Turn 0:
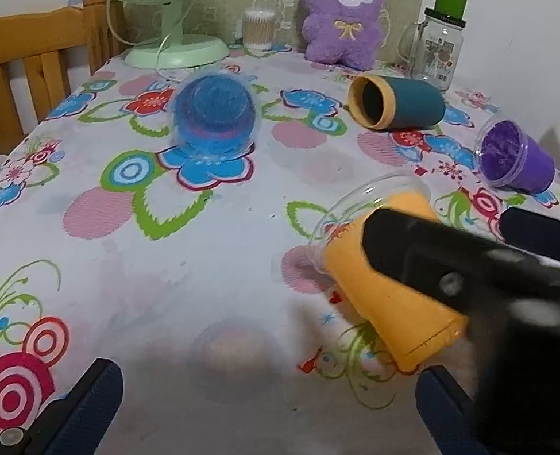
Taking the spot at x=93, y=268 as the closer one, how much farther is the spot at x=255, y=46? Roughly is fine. The spot at x=255, y=46 is farther by 383 millimeters.
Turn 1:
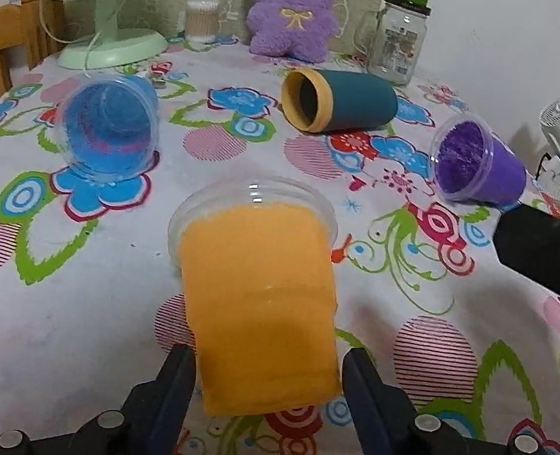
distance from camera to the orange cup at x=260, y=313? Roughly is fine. The depth is 115 millimeters.
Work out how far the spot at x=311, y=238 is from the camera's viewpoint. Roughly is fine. Estimated at 131 millimeters.
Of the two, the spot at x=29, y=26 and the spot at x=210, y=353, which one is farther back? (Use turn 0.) The spot at x=29, y=26, it's more distant.
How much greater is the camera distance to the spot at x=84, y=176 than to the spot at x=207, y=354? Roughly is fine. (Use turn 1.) Around 113 millimeters, I think.
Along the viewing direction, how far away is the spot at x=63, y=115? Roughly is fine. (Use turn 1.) It's roughly 207 millimeters from the lens.
